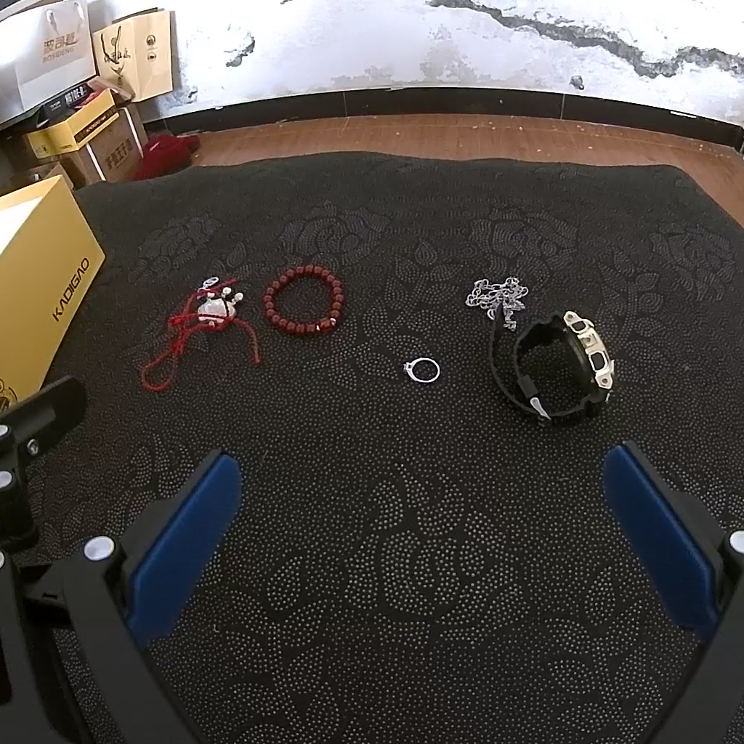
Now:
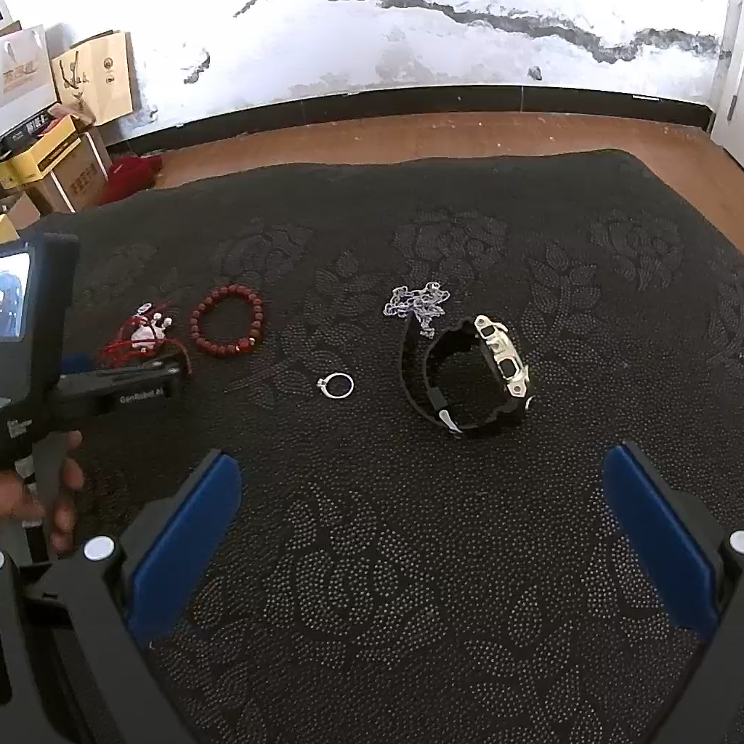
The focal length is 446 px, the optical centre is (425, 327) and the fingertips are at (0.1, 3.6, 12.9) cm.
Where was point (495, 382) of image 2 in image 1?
[576, 375]
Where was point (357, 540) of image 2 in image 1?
[445, 521]
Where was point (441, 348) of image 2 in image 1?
[528, 339]
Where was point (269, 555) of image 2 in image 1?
[353, 535]
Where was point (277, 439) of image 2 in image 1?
[361, 419]
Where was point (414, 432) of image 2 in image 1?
[499, 419]
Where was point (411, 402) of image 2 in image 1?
[500, 389]
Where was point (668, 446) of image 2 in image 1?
[723, 444]
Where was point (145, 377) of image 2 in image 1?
[213, 351]
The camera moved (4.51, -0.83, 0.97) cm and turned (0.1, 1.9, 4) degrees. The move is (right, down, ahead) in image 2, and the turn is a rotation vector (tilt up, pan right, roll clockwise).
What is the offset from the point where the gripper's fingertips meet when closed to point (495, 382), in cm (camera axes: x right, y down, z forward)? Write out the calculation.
Match in image 1: (576, 375)
Lens distortion: too large to triangulate
Depth by eye ≈ 26.7 cm
Right of the camera = (x - centre x) * depth / focal length = (495 - 425) * 26.7 / 446 = 4.2 cm
Down from the camera = (y - centre y) * depth / focal length = (382 - 327) * 26.7 / 446 = 3.3 cm
Offset = (right, down, depth) - fingertips = (4.2, 3.3, 26.7) - (0.1, 3.6, 12.9) = (4.1, -0.3, 13.8) cm
Between the fingers? no
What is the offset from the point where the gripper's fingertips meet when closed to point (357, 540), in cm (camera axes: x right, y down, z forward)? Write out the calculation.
Match in image 1: (445, 521)
Lens distortion: too large to triangulate
Depth by eye ≈ 21.0 cm
Right of the camera ≈ -3.5 cm
Down from the camera ≈ 11.0 cm
Offset = (right, down, depth) - fingertips = (-3.5, 11.0, 21.0) - (0.1, 3.6, 12.9) = (-3.6, 7.4, 8.1) cm
Between the fingers? no
